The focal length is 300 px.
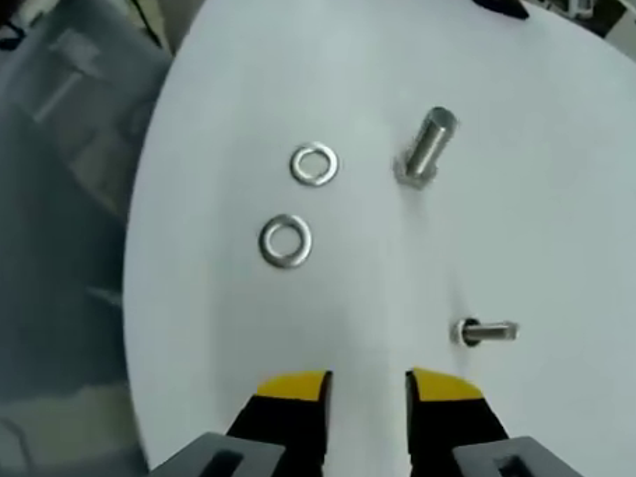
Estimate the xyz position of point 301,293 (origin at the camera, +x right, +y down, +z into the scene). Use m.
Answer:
(-0.011, 0.034, 0.184)

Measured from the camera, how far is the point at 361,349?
172mm

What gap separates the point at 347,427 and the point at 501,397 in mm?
109

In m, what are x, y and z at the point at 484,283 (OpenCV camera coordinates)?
(0.115, 0.031, 0.182)

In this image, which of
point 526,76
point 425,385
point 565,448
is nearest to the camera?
point 425,385

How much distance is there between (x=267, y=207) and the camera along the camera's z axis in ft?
0.66

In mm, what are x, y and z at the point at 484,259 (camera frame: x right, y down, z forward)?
(117, 15, 187)

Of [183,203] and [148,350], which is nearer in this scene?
[148,350]

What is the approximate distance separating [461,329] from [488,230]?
78 mm

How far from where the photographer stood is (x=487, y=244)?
190mm

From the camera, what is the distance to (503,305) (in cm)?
17.6

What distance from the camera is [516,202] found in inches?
7.88

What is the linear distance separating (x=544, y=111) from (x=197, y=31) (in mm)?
416

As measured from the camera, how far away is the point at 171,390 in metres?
0.17

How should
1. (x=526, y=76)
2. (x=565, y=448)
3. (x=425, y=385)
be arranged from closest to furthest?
(x=425, y=385), (x=565, y=448), (x=526, y=76)

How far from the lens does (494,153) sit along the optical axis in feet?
0.70

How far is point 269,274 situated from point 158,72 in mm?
261

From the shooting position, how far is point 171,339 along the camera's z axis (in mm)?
176

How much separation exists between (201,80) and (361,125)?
164 millimetres

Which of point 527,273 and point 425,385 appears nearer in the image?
point 425,385

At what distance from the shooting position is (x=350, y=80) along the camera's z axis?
0.24m

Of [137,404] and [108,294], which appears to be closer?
[137,404]

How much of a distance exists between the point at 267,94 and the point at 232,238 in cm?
13.1
